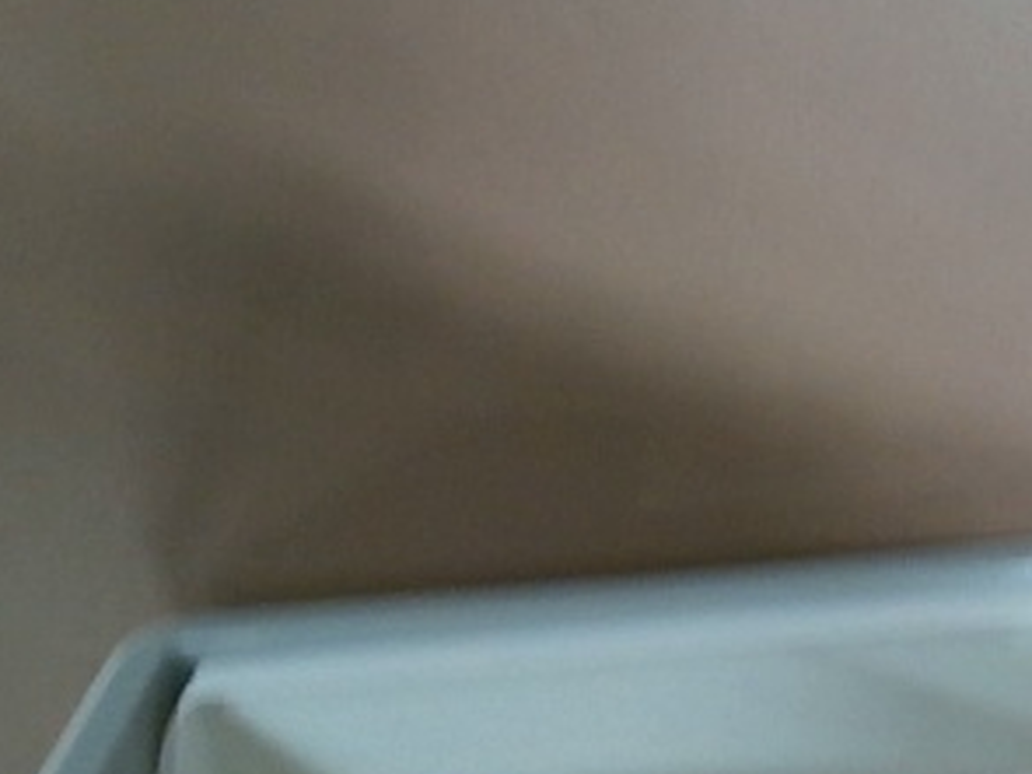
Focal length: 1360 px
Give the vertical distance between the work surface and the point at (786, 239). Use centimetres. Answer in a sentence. Its height is 0.0cm.
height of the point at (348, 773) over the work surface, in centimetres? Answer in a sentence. Its height is 3.0cm.
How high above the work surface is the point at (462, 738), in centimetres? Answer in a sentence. Its height is 2.7cm.
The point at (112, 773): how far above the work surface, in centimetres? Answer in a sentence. Its height is 5.6cm.
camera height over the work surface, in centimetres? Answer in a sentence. It's 29.0cm up.
